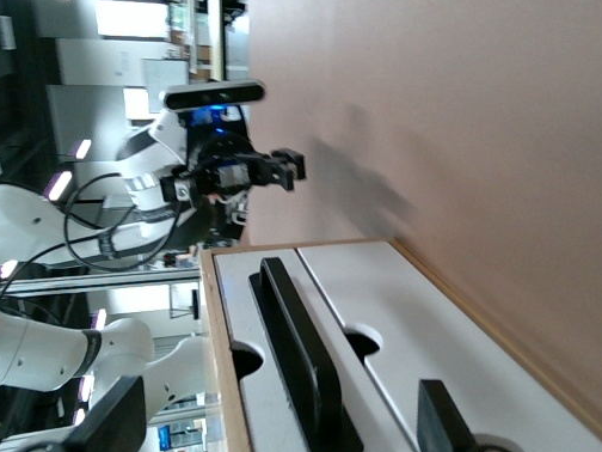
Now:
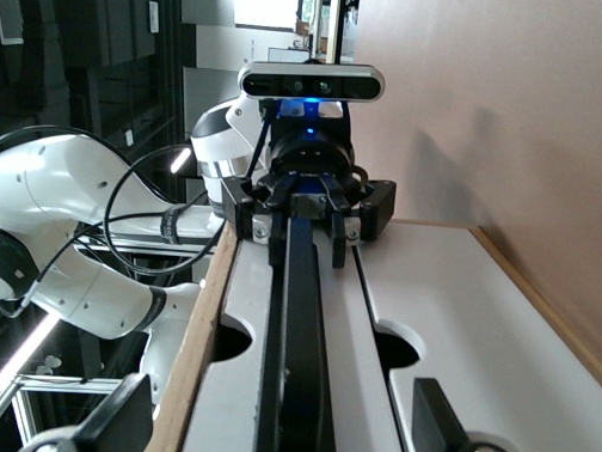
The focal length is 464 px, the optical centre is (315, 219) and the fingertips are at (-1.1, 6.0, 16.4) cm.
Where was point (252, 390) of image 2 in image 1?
[279, 389]
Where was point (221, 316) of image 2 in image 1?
[232, 342]
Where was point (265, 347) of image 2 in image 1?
[276, 358]
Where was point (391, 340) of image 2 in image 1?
[356, 337]
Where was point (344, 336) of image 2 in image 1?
[325, 340]
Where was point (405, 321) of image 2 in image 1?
[362, 321]
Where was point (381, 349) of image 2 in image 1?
[353, 345]
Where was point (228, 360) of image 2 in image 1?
[253, 373]
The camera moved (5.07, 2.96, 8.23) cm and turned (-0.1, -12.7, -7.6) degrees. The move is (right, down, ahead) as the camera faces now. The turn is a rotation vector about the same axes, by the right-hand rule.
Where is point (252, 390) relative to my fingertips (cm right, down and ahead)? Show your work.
Match in image 1: (279, 389)
Lens distortion: small
Corrected for the turn = (279, 389) rotated by (0.1, 12.7, 7.6) degrees = (360, 389)
Parallax in x = 360 - 252 = 108 px
Pixels from centre = 360 - 315 = 45 px
Depth = (focal length * move right - pixels from centre * move ahead) / parallax = (464 * 5.07 - 45 * 8.23) / 108 = (2352.48 - 370.35) / 108 = 1982.13 / 108 = 18.4 cm
Right of the camera = (x - centre x) * depth / focal length = (252 - 315) * 18.4 / 464 = -2.5 cm
Down from the camera = (y - centre y) * depth / focal length = (390 - 219) * 18.4 / 464 = 6.8 cm
Offset = (right, down, depth) - fingertips = (-2.5, 6.8, 18.4) - (-1.1, 6.0, 16.4) = (-1.4, 0.8, 2.0) cm
Is that point where the fingertips would close? no
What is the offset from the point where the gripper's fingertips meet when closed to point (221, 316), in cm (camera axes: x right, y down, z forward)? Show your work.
Match in image 1: (232, 342)
Lens distortion: small
Corrected for the turn = (232, 342) rotated by (0.1, 12.7, 7.6) degrees = (320, 334)
Parallax in x = 320 - 221 = 99 px
Pixels from centre = 320 - 315 = 5 px
Depth = (focal length * move right - pixels from centre * move ahead) / parallax = (464 * 5.07 - 5 * 8.23) / 99 = (2352.48 - 41.15) / 99 = 2311.33 / 99 = 23.3 cm
Right of the camera = (x - centre x) * depth / focal length = (221 - 315) * 23.3 / 464 = -4.7 cm
Down from the camera = (y - centre y) * depth / focal length = (316 - 219) * 23.3 / 464 = 4.9 cm
Offset = (right, down, depth) - fingertips = (-4.7, 4.9, 23.3) - (-1.1, 6.0, 16.4) = (-3.6, -1.1, 6.9) cm
Is that point where the fingertips would close? no
